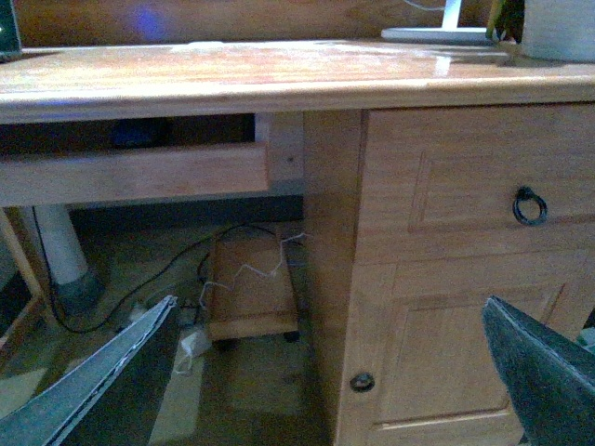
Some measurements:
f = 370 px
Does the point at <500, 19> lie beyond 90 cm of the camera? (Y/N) N
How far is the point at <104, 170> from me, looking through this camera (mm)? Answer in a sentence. The estimated depth of the point at <104, 170> from the camera is 365 mm.
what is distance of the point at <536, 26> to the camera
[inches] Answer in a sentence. Looking through the camera, the point at <536, 26> is about 17.9 in away.
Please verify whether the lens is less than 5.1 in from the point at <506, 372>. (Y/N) Y
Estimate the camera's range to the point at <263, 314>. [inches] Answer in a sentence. Along the camera's viewing axis, the point at <263, 314> is 41.4 in out.
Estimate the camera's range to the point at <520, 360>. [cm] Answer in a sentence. In this image, the depth of the point at <520, 360> is roughly 8.6 cm.
